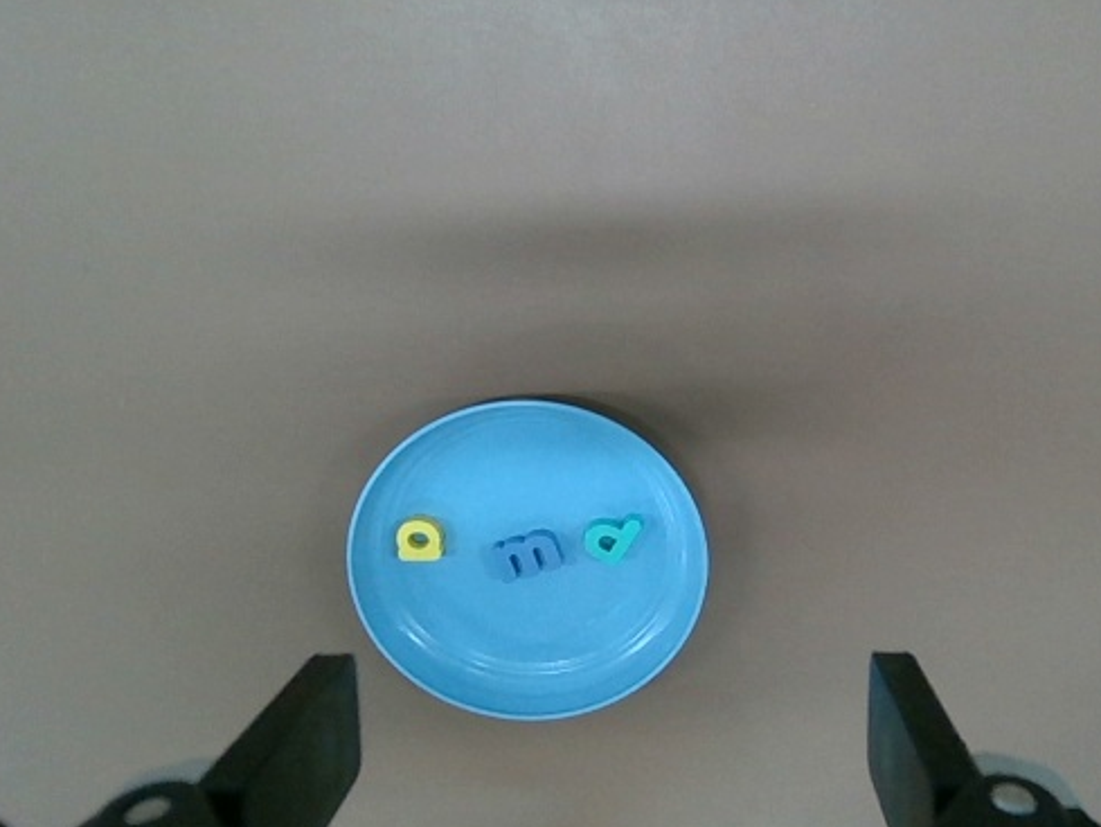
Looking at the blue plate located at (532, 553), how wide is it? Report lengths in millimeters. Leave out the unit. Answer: 196
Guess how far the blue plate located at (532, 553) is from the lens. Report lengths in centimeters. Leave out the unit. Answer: 49.5
